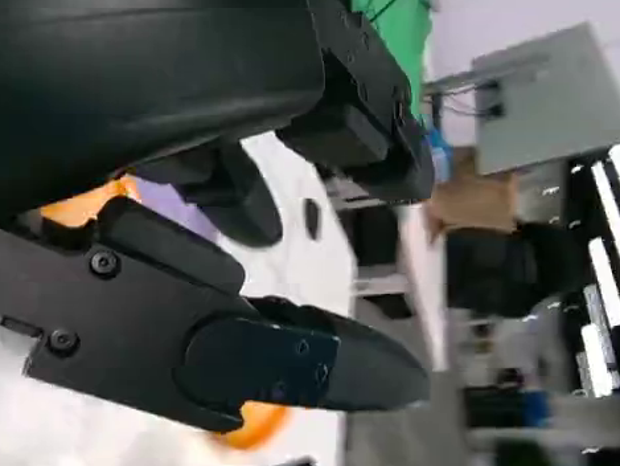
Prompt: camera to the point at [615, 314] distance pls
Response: 451.6 centimeters

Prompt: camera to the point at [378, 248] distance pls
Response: 177.5 centimeters

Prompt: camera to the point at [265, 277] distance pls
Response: 54.5 centimeters

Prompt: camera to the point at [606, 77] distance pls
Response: 122.9 centimeters

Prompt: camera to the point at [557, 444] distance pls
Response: 439.7 centimeters

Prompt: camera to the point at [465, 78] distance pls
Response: 143.9 centimeters

